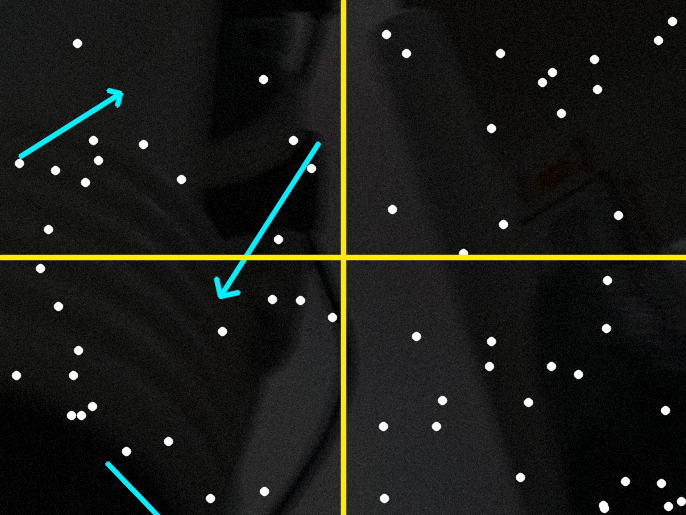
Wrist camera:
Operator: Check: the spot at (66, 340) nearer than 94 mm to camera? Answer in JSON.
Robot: {"answer": true}
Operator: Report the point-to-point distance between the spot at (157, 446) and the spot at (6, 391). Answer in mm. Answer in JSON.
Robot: {"answer_mm": 10}
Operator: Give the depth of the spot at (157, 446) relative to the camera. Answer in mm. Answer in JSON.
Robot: {"answer_mm": 62}
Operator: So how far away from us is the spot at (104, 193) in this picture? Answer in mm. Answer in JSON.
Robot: {"answer_mm": 69}
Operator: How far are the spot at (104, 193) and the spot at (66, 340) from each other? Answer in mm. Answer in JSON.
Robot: {"answer_mm": 14}
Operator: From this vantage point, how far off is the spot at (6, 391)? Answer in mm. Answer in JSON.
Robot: {"answer_mm": 59}
